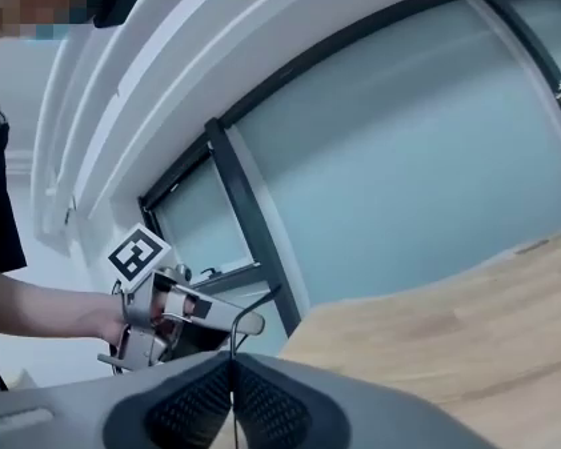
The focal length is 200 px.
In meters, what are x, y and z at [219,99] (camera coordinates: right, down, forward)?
(-0.282, -0.660, 0.954)

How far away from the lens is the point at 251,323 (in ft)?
0.634

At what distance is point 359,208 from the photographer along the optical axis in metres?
0.912

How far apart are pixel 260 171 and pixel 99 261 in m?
1.752

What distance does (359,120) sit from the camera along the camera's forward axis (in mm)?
880

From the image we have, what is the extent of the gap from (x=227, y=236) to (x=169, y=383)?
117.4 centimetres

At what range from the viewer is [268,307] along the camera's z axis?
1.077 metres

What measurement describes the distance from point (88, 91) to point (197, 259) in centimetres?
120.7

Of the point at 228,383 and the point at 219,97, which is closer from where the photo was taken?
the point at 228,383

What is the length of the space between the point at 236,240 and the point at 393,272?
828 millimetres

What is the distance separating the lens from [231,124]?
1115 millimetres

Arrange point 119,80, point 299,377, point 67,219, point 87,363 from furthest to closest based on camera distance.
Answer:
point 67,219 > point 87,363 > point 119,80 > point 299,377

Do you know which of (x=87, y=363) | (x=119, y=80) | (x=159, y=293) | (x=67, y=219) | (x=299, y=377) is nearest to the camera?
(x=299, y=377)

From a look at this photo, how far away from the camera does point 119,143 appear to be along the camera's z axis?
1.027m

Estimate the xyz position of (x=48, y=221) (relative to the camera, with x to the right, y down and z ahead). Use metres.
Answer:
(-2.159, -0.127, 1.145)

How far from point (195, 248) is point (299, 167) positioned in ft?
2.867

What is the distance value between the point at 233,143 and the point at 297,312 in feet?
3.291

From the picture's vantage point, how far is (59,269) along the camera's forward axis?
49.80 inches

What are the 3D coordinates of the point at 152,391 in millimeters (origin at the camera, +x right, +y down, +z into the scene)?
(-44, 61, 48)

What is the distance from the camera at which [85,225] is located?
1527mm

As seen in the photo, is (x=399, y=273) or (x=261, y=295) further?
(x=261, y=295)

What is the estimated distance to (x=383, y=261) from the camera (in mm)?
880

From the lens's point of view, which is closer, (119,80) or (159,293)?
(159,293)
